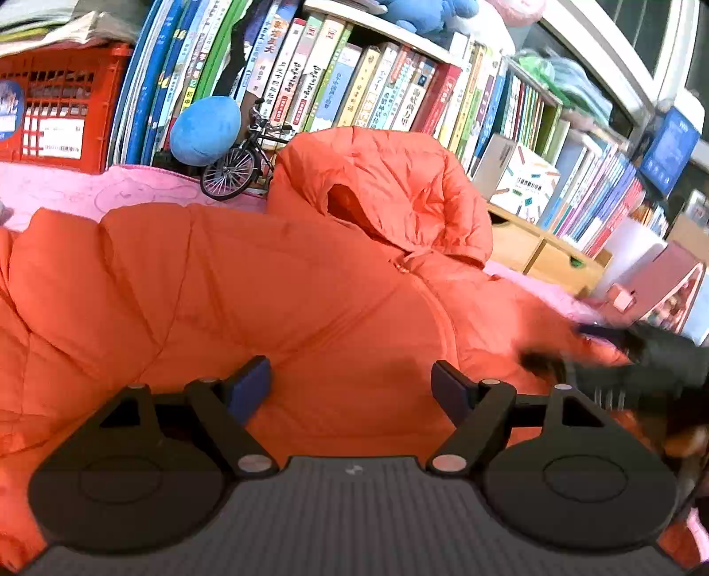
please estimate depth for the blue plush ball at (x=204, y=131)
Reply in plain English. Looking through the camera, the blue plush ball at (x=204, y=131) is about 25.9 centimeters away.
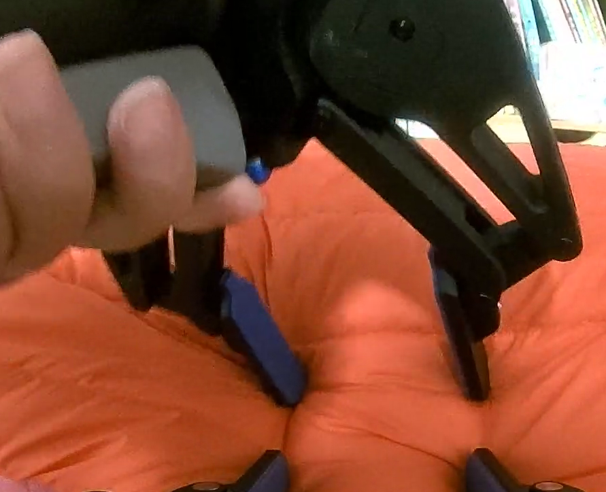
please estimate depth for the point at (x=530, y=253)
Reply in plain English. Looking through the camera, the point at (x=530, y=253) is about 12.4 centimeters away.
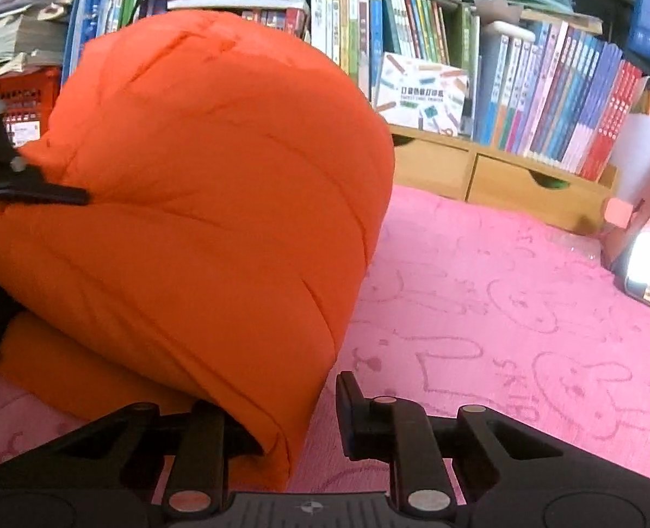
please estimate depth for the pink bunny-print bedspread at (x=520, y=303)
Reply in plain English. Looking through the camera, the pink bunny-print bedspread at (x=520, y=303) is about 29.5 centimeters away.
